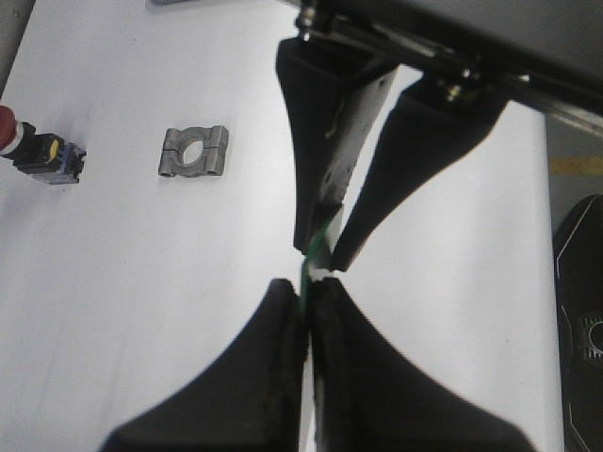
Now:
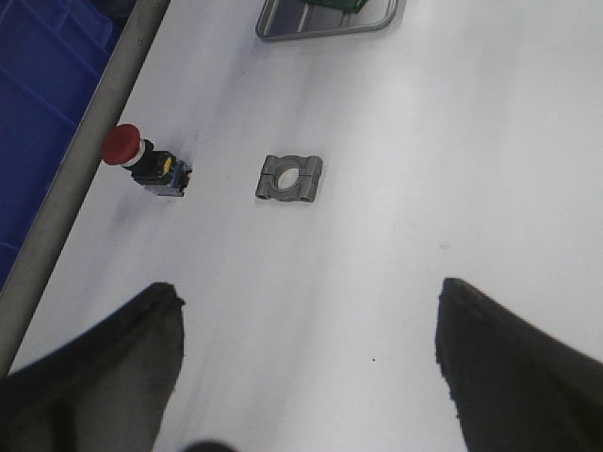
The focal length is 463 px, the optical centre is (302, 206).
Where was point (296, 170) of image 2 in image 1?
[200, 143]
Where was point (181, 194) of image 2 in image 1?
[76, 180]
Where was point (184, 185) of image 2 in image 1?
[78, 170]
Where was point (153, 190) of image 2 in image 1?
[42, 179]
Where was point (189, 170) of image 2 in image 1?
[83, 153]
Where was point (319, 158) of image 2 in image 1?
[224, 128]
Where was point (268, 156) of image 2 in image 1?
[168, 130]
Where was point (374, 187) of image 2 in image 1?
[284, 154]
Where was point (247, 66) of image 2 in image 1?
[138, 32]
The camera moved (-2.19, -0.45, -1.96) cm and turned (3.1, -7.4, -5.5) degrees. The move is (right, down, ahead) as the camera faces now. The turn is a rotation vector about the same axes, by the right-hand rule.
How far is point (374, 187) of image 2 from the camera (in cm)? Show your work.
Match in image 1: (284, 154)
Lens distortion: small
Corrected for the turn = (284, 154) rotated by (-3.1, 7.4, 5.5) degrees = (348, 180)
Shift in x = 348 - 374 = -26 px
Pixels from centre = 348 - 302 = 46 px
Depth = (focal length * move right - pixels from centre * move ahead) / shift = (463 * (-2.19) - 46 * (-1.96)) / (-26) = (-1013.97 - (-90.16)) / (-26) = -923.81 / (-26) = 35.5 cm
